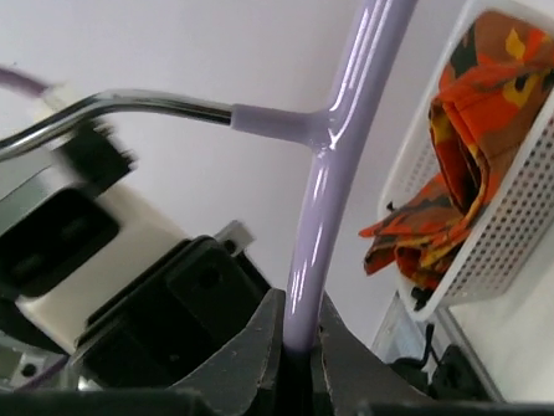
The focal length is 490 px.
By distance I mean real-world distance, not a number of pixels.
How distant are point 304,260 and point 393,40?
0.042 metres

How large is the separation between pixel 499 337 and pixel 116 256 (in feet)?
1.636

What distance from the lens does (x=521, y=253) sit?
510 mm

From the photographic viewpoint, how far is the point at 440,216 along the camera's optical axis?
0.537m

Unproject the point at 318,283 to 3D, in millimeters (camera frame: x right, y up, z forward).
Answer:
(8, -15, 94)

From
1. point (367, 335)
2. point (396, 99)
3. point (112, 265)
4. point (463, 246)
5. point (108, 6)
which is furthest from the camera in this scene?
point (367, 335)

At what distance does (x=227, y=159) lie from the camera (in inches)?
28.85

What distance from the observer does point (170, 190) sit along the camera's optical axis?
2.456 feet

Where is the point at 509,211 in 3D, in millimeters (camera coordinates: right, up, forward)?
(228, -4, 461)

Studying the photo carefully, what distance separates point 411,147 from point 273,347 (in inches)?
24.99

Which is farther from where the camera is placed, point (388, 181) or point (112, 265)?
point (388, 181)

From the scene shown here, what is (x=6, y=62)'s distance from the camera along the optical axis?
0.663m

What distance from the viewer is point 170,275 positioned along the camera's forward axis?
0.171 meters

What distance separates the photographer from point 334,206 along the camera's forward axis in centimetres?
8.9

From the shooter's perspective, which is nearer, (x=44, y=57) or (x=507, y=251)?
(x=507, y=251)

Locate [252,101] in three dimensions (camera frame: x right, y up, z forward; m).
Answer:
(-0.033, 0.150, 0.701)

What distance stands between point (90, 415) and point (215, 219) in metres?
0.743

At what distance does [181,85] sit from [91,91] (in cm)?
12.2

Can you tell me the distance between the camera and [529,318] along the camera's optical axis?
0.503m

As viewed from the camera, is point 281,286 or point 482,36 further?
point 281,286

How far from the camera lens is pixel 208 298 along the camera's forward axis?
0.555 feet

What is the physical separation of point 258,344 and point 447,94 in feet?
1.265

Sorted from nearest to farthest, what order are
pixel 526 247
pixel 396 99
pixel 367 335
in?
pixel 526 247
pixel 396 99
pixel 367 335
